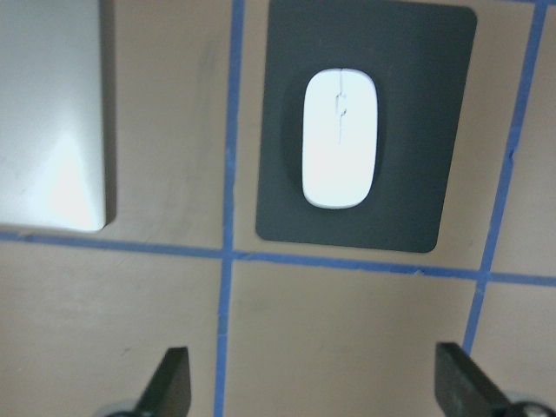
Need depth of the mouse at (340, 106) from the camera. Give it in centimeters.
31.4 centimeters
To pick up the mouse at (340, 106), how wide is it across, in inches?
2.3 inches
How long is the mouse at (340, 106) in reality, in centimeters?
11.2 centimeters
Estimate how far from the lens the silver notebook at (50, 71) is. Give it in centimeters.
32.3 centimeters
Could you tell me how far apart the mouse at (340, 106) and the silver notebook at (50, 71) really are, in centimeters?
23.4 centimeters
